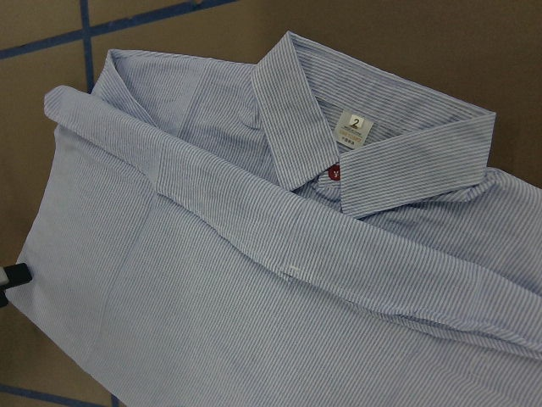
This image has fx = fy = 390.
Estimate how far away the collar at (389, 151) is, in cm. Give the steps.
True size: about 17.1 cm
Opposite edges: (257, 99), (473, 184)
Apparent size = sqrt((473 - 257)^2 + (184 - 99)^2) = 232 px
Distance from the camera = focal length * true size / apparent size = 390 * 17.1 / 232 = 28.7 cm
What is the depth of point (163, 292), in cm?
36.7
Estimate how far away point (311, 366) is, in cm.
31.2
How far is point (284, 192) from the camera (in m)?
0.30
